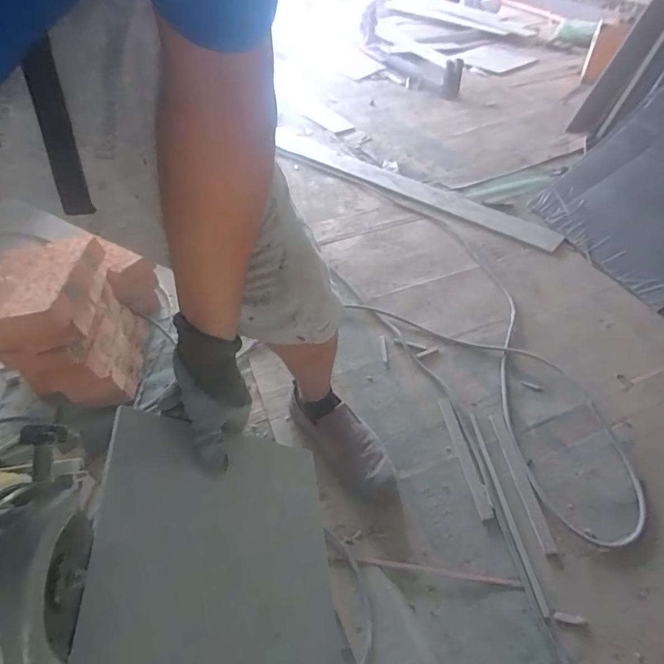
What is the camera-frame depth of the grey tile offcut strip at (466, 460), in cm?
81.1
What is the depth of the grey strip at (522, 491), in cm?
77.4
